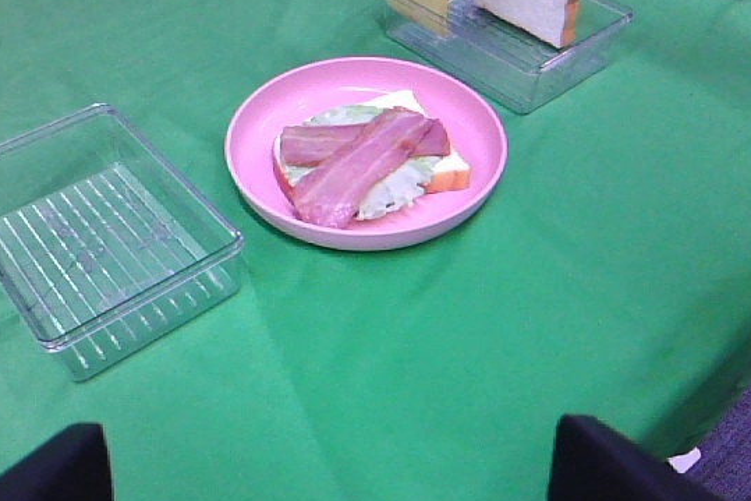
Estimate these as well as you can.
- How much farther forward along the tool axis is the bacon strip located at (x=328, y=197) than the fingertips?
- 374mm.
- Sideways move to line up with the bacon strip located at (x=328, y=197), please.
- 6mm right.
